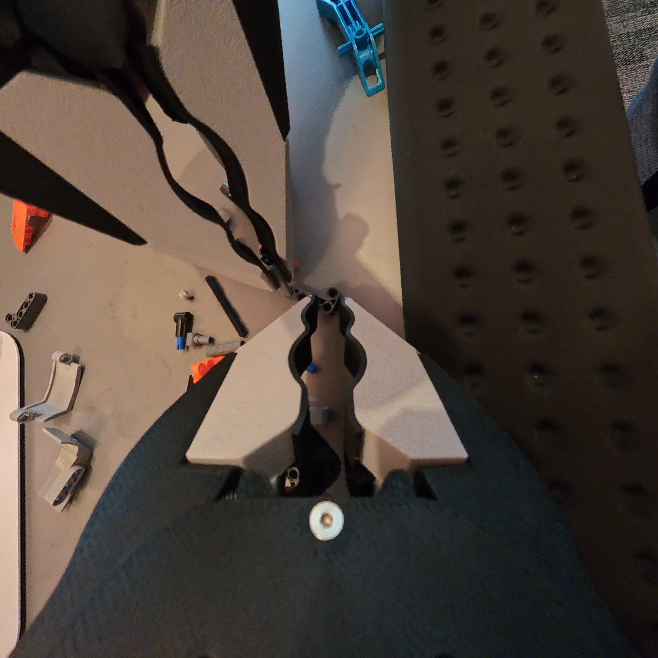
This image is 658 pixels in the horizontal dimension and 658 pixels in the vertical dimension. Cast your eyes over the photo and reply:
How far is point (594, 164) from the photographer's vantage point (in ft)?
0.384

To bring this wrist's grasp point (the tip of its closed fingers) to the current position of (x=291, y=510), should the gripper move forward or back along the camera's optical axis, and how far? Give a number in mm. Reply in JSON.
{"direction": "back", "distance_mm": 101}

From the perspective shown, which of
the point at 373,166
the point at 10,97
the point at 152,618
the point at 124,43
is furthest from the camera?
the point at 373,166

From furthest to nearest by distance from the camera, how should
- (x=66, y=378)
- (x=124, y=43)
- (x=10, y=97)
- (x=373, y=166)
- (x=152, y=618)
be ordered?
(x=66, y=378) > (x=373, y=166) > (x=124, y=43) > (x=10, y=97) > (x=152, y=618)

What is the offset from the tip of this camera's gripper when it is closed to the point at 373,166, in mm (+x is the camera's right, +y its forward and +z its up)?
(26, 11, 80)

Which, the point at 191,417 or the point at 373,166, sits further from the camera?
the point at 373,166

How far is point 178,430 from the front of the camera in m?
0.069

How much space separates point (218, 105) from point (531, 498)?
125 mm

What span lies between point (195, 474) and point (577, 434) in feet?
0.434

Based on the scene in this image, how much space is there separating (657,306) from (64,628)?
0.184 metres

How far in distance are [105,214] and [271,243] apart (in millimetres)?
56

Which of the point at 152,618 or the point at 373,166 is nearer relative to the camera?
the point at 152,618

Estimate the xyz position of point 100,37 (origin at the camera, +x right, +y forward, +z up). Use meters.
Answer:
(-0.062, 0.075, 0.079)

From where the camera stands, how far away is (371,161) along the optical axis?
0.163 metres

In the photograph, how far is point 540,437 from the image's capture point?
10.8cm

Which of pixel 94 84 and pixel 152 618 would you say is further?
pixel 94 84

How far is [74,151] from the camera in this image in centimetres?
6.9

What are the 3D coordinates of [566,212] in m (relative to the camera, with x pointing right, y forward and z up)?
(0.100, 0.117, 0.049)

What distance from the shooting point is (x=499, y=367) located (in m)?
0.115

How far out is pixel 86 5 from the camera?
0.068 m

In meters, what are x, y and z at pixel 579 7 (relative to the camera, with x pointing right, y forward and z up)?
(0.115, 0.127, 0.148)

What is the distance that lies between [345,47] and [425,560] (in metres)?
0.234

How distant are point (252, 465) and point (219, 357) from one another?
114mm

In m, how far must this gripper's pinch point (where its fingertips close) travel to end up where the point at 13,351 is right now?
0.245

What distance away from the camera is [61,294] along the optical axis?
0.683 feet

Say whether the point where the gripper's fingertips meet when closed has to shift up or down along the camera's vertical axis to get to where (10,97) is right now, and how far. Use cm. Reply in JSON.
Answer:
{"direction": "up", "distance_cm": 3.4}

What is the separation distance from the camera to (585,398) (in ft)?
0.348
